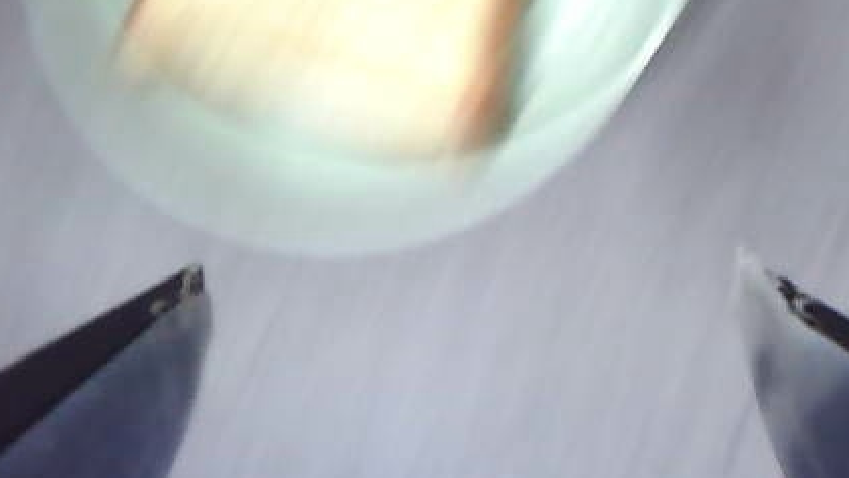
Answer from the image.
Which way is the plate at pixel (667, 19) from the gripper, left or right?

The plate at pixel (667, 19)? right.

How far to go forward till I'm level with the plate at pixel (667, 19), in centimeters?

The plate at pixel (667, 19) is 10.9 cm ahead.

